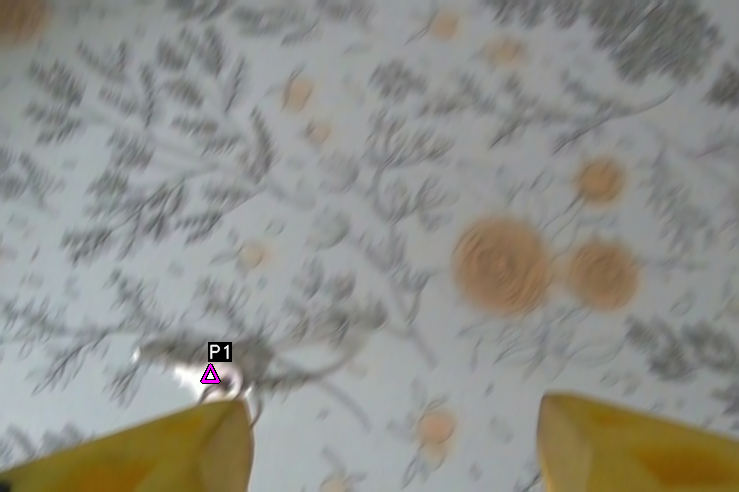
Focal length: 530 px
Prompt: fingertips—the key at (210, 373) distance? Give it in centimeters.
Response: Roughly 11.9 cm.

